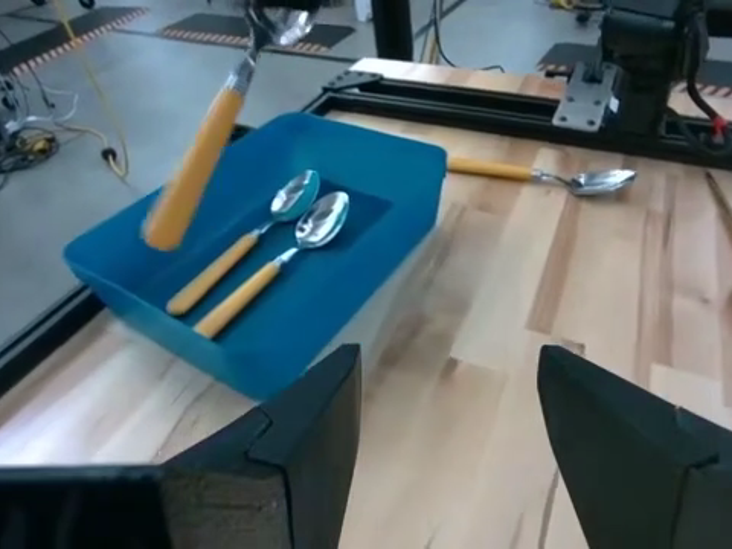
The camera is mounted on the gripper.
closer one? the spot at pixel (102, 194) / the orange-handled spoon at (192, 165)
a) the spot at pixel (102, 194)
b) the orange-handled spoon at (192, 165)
b) the orange-handled spoon at (192, 165)
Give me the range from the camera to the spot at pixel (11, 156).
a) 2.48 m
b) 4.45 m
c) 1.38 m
a) 2.48 m
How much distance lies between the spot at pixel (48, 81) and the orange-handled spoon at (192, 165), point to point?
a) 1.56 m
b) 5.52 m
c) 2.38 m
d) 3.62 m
d) 3.62 m
